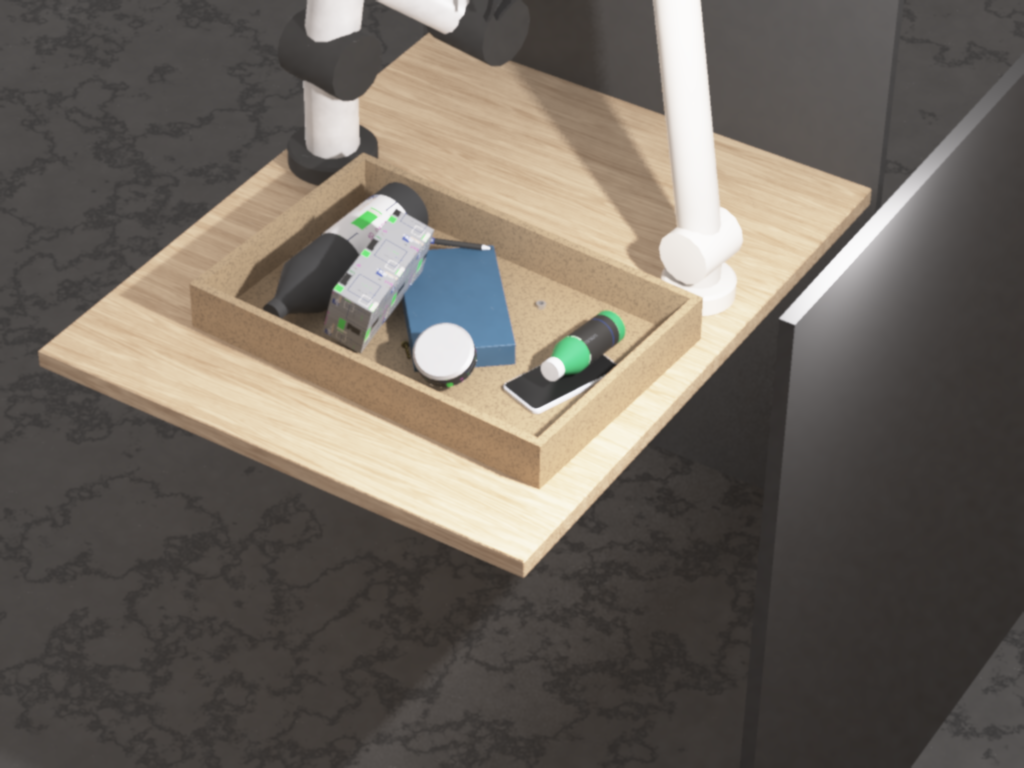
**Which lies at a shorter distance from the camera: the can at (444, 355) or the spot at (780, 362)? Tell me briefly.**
The spot at (780, 362) is nearer the lens.

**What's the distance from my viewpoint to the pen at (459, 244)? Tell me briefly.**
The camera is 13.9 feet from the pen at (459, 244).

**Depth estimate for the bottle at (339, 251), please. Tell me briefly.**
It's roughly 13.7 feet from the lens.

